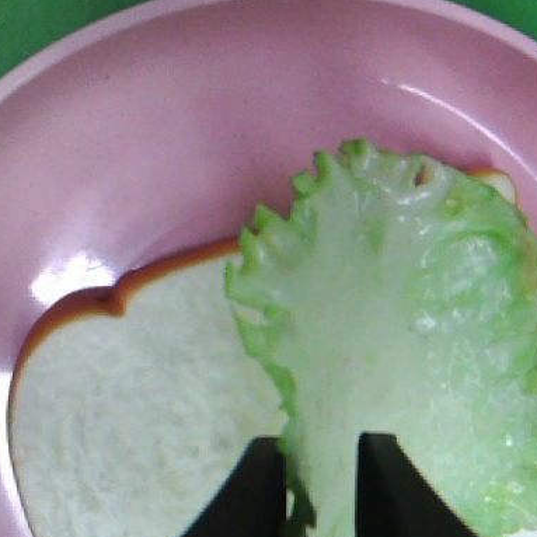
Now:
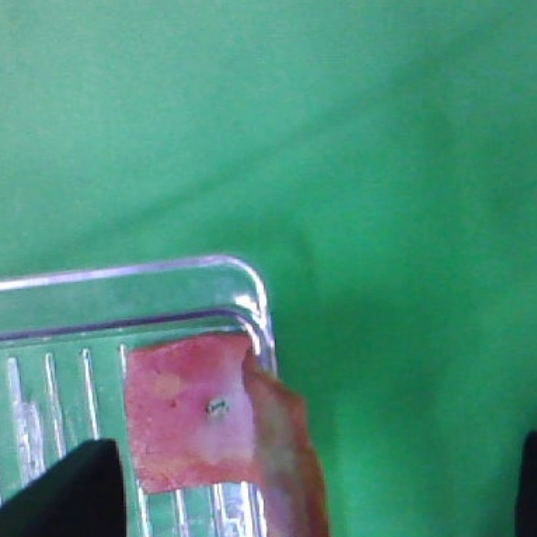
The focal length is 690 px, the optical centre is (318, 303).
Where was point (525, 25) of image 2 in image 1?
out of view
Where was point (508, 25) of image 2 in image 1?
out of view
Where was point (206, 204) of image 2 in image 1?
out of view
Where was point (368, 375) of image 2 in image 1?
out of view
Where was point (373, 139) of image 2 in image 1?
out of view
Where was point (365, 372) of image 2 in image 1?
out of view
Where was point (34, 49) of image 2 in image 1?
out of view
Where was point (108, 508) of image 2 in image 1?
on the gripper
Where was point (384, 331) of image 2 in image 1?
out of view
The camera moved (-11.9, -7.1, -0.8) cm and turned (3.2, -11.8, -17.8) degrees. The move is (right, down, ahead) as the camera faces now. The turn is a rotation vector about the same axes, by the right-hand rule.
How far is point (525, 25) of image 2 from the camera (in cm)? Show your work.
In image 1: out of view, so can't triangulate
Estimated depth ≈ 18.8 cm
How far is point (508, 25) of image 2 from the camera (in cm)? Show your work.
In image 1: out of view, so can't triangulate
Estimated depth ≈ 18.8 cm
